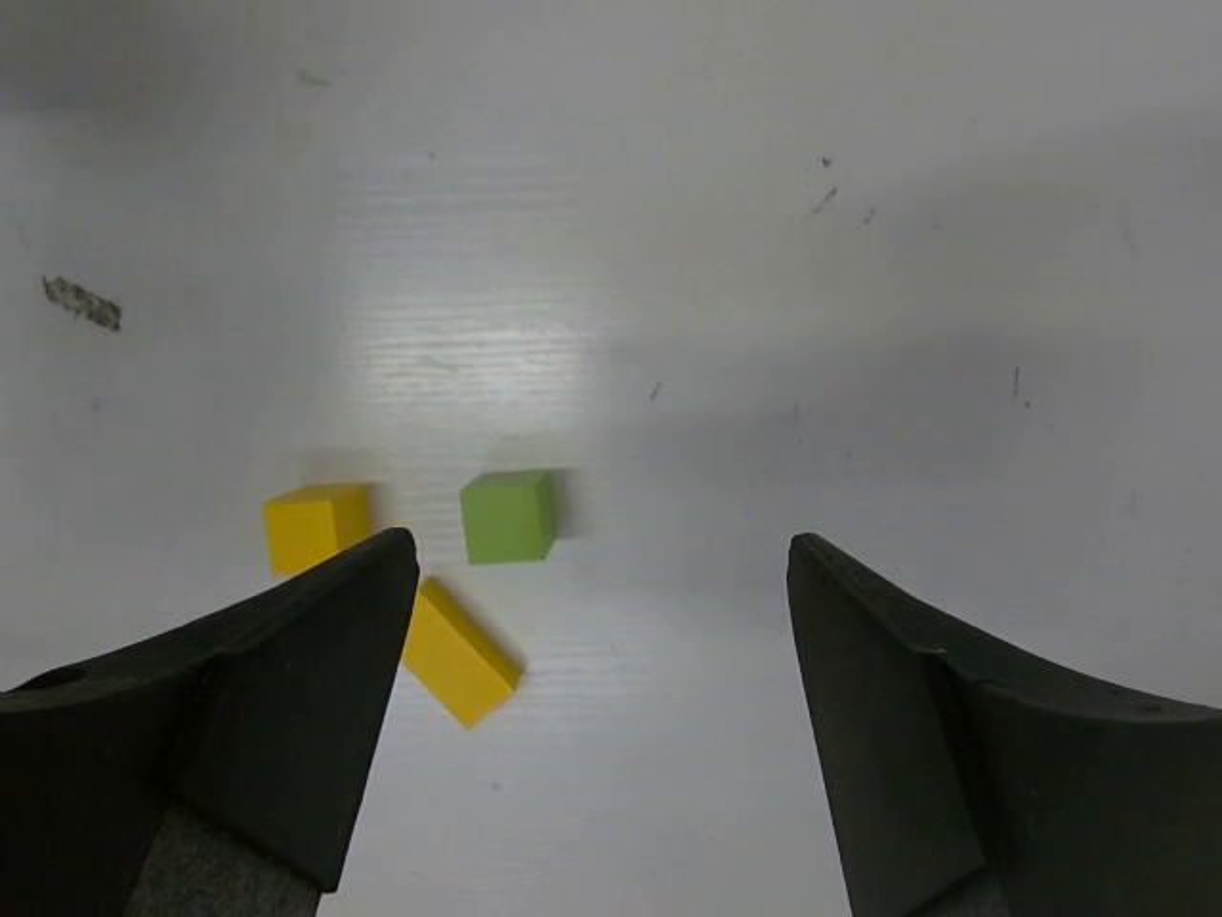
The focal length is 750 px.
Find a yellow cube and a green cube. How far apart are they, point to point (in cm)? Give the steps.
Yellow cube: at (455, 660), depth: about 26.2 cm
Green cube: at (506, 505), depth: about 23.7 cm
Difference across the image: about 6.0 cm
Depth difference = 26.2 - 23.7 = 2.5 cm
Straight-line distance = sqrt(difference across the image^2 + depth difference^2) = sqrt(6.0^2 + 2.5^2) = 6.5 cm
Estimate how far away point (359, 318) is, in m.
0.255
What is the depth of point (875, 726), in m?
0.097
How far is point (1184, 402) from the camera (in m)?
0.236
